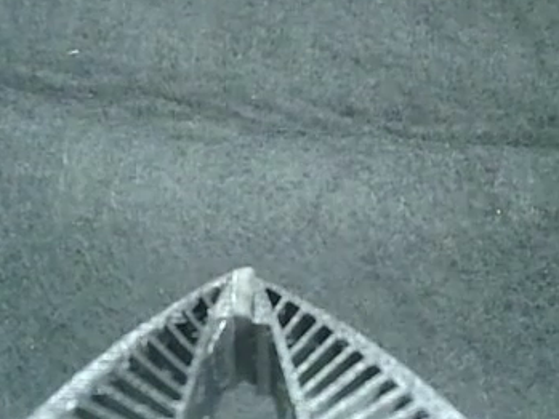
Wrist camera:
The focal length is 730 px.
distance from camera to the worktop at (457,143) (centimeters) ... 19.4
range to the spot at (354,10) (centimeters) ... 20.7
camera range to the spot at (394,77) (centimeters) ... 20.0
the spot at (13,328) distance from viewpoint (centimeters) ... 16.9
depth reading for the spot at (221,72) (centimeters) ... 19.8
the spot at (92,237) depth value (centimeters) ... 17.8
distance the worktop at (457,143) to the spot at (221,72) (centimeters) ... 6.7
